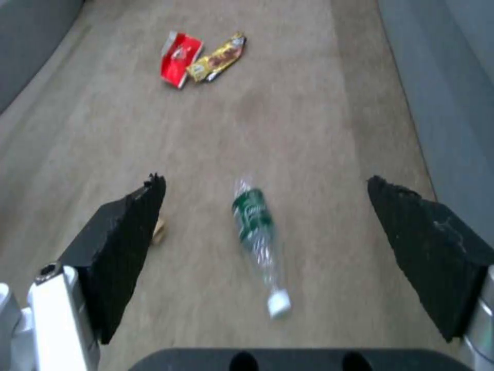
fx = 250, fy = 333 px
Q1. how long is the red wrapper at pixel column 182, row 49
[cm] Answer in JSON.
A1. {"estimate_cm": 14.3}

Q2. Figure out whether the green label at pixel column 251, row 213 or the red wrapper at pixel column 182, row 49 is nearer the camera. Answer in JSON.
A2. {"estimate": "green label"}

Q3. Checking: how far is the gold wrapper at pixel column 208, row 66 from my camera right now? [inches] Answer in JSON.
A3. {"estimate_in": 27.6}

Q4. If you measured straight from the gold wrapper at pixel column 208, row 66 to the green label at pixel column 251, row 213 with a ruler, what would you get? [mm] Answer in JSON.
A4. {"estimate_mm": 437}

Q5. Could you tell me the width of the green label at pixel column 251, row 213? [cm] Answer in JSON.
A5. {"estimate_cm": 5.3}

